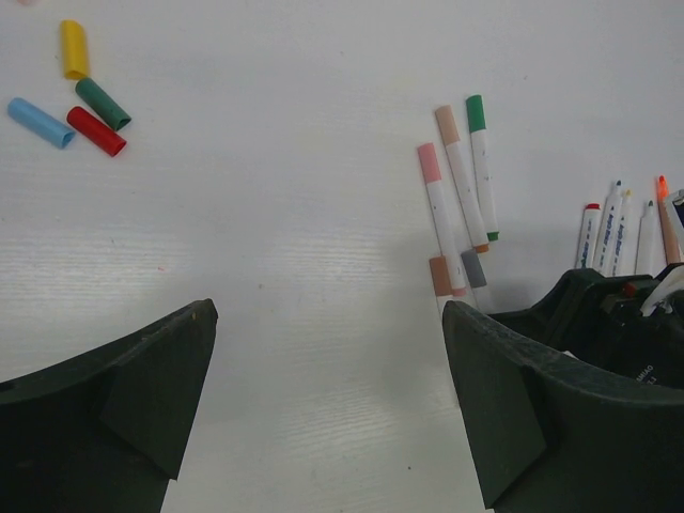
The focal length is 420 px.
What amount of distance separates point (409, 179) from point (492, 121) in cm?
10.2

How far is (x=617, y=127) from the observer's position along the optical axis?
0.423m

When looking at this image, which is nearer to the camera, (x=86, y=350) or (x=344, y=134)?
(x=86, y=350)

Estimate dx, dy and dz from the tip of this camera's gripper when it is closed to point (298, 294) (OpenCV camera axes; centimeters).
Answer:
(-2.6, 0.5, 13.5)

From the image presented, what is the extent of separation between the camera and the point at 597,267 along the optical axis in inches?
15.30

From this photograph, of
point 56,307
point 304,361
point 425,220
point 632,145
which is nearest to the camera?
point 56,307

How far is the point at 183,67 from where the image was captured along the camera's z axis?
26.6 centimetres

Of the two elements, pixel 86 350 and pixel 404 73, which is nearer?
pixel 86 350

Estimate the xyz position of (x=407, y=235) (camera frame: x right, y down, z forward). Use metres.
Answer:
(0.048, -0.021, 0.320)

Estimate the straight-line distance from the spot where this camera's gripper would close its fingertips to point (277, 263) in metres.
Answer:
0.138

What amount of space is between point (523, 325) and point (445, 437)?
0.367 ft

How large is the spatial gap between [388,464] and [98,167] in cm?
27.5

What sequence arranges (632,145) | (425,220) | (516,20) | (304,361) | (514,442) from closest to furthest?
1. (514,442)
2. (304,361)
3. (425,220)
4. (516,20)
5. (632,145)

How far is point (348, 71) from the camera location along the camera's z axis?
0.311 meters

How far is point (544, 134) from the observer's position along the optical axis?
382 millimetres

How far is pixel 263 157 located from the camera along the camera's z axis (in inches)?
11.10

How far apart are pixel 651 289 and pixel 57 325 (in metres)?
0.330

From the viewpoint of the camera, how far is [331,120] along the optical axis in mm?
303

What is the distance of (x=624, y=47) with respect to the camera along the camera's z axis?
436 mm

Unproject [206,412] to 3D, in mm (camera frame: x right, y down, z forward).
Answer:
(-86, 93, 258)

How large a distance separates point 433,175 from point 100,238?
23.3cm

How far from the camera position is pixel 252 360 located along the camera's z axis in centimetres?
27.0

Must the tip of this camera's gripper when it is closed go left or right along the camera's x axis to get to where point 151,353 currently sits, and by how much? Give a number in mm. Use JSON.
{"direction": "left", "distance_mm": 42}

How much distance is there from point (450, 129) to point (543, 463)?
11.73 inches

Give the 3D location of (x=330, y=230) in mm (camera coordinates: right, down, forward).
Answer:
(-10, -23, 297)

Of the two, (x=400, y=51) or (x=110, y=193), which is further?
(x=400, y=51)

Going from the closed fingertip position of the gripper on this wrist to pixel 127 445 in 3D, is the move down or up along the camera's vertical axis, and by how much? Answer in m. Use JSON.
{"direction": "down", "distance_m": 0.024}
